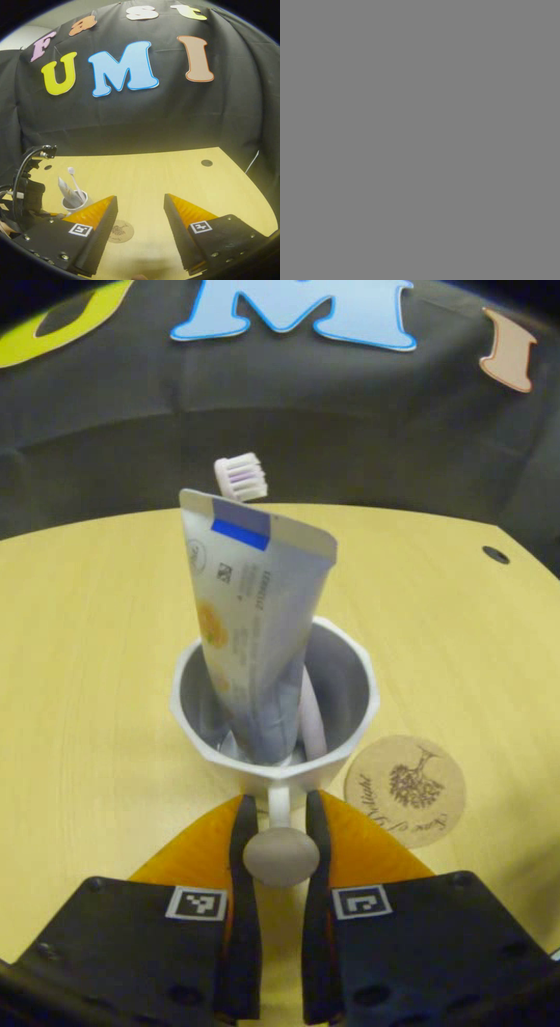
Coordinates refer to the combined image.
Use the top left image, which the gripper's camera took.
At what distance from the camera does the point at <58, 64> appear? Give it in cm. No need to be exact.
57 centimeters

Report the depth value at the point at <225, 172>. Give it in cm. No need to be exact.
41 centimeters

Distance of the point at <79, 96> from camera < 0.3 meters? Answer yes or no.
no

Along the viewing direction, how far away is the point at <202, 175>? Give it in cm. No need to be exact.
43 centimeters

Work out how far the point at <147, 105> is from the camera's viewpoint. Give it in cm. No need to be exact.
59 centimeters

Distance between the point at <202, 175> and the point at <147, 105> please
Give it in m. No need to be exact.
0.44 meters

